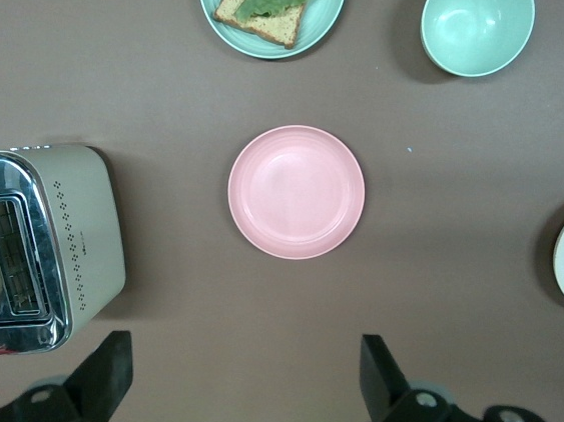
> If we only count the gripper's forward direction, how far is the pink plate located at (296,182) from the fingertips, in cm?
42.8 centimeters
> what correction lines the end effector up with the pink plate? horizontal and vertical
Report lengths in cm.
4.6 centimeters to the right, then 6.5 centimeters up
